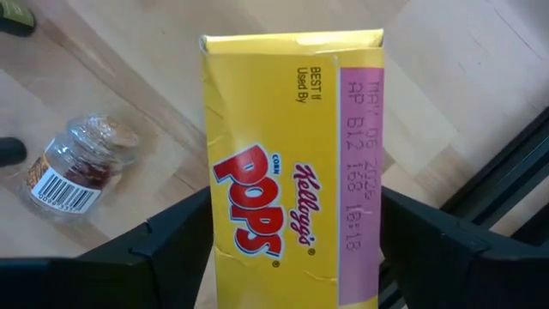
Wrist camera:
Question: Which way do you shift the gripper sideways to widen the gap between it and the smaller brown-topped jar at x=75, y=172?
Answer: right

Question: Along the camera's axes, how far is it from the cereal box at x=294, y=82 to the smaller brown-topped jar at x=75, y=172 in each of left/right, up/down and forward/back? (in centimetres)
Answer: left: 11.1, then down: 2.6, then forward: 8.7

